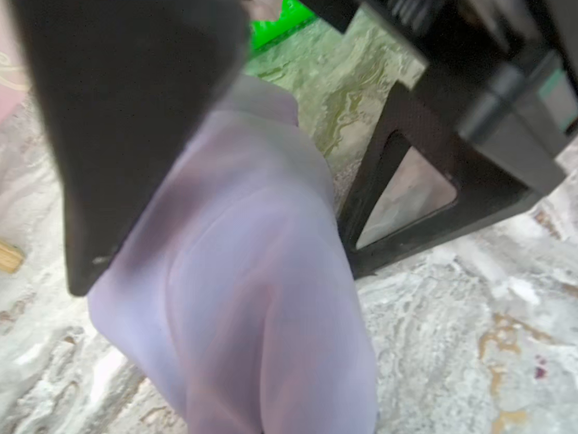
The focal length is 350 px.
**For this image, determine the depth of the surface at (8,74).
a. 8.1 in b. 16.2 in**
b

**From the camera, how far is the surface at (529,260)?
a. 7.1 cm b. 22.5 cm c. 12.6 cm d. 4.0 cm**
c

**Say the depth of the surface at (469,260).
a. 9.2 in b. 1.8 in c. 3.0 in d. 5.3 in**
d

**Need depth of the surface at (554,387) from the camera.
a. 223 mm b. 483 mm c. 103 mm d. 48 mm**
c

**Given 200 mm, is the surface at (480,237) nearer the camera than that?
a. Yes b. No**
a

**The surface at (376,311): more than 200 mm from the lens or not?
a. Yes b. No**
b

